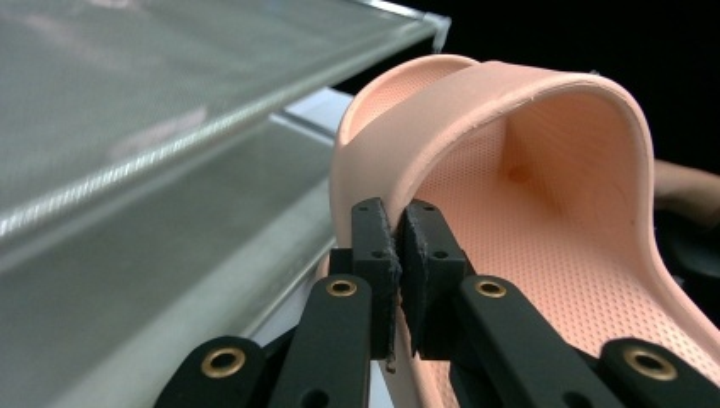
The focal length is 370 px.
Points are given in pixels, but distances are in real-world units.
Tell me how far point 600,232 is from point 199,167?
16.83 inches

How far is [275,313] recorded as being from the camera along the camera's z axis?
32.1cm

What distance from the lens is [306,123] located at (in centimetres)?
56.8

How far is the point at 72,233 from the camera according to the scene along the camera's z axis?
0.354m

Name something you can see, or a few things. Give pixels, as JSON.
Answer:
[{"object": "two-tier metal rack", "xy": [153, 128]}, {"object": "raised pink slide sandal", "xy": [544, 196]}]

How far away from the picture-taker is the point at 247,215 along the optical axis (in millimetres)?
406

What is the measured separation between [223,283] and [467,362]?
308mm

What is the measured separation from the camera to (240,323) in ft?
1.015

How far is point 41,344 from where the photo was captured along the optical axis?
0.274 metres

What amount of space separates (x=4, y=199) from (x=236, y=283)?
0.697 feet

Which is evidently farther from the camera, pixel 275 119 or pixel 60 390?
pixel 275 119

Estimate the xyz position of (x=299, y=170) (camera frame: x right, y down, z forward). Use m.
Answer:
(-0.079, -0.044, 0.480)

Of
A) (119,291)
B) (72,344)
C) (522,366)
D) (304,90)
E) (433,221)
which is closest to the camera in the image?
(522,366)

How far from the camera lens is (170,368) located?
275mm

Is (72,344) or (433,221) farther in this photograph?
(72,344)

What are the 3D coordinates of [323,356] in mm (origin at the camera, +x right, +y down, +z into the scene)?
(-5, 22, 53)

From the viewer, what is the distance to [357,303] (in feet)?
0.214

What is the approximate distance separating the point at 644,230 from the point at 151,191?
0.439 metres
